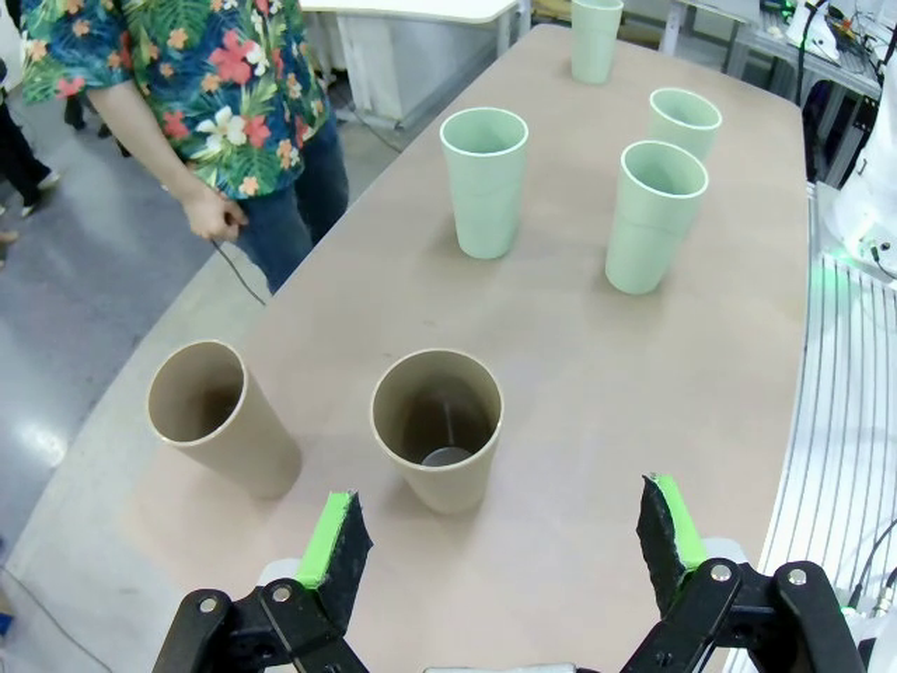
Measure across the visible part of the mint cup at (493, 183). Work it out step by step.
Physical size ≈ 7.3 cm
Endpoints: (450, 183), (522, 183)
Size in the image = 522 - 450 = 72 px
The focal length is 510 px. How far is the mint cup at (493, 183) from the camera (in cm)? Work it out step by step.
Distance = focal length · physical size / size in the image = 510 · 7.3 / 72 = 51.7 cm
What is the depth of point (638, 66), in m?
0.855
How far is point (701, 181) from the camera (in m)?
0.442
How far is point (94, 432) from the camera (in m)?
1.478
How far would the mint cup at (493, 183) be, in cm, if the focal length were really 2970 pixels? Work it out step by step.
Distance = focal length · physical size / size in the image = 2970 · 7.3 / 72 = 301.1 cm
